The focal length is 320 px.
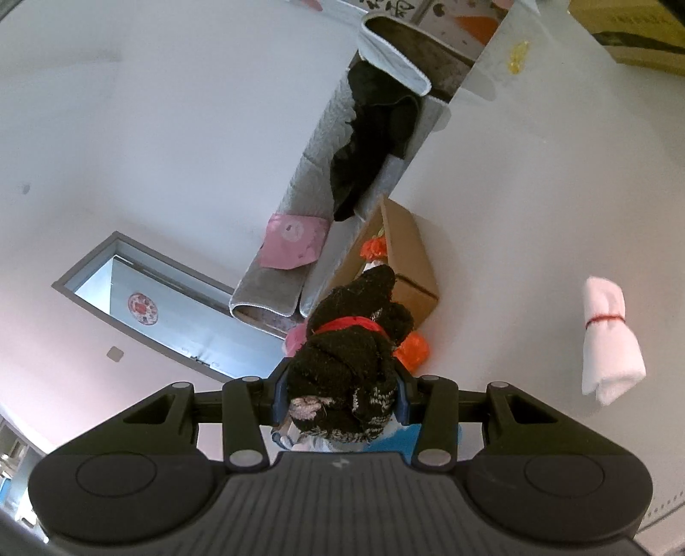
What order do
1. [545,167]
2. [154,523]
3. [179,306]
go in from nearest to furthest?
1. [154,523]
2. [545,167]
3. [179,306]

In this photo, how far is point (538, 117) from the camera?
0.659 feet

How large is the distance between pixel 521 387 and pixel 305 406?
111 mm

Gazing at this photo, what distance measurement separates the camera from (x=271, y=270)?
1712 millimetres

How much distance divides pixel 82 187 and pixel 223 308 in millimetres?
1621

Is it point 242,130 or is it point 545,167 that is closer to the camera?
point 545,167

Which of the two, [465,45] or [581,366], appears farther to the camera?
[465,45]

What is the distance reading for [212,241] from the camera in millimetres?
2077

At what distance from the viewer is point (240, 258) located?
214.6 cm

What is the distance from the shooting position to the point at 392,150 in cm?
110.0

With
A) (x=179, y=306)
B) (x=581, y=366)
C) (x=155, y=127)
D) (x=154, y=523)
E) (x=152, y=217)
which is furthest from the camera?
(x=179, y=306)

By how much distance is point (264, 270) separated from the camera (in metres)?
1.700

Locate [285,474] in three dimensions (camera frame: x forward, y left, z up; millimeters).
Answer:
(51, 11, -34)

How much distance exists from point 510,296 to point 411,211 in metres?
0.274

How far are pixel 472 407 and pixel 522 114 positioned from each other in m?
0.278

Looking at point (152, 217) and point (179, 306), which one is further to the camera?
point (179, 306)

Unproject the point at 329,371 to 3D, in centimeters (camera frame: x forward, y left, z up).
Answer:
(10.7, 0.4, -2.8)

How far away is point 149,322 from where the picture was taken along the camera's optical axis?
2.308 m

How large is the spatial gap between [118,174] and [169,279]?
0.916m

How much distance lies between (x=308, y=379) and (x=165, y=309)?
8.379 feet

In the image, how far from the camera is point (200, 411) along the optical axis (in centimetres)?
8.4

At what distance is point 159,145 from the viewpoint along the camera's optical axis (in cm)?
169.7

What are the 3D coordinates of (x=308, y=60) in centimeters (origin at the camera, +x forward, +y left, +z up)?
(142.9, 19.5, 130.5)
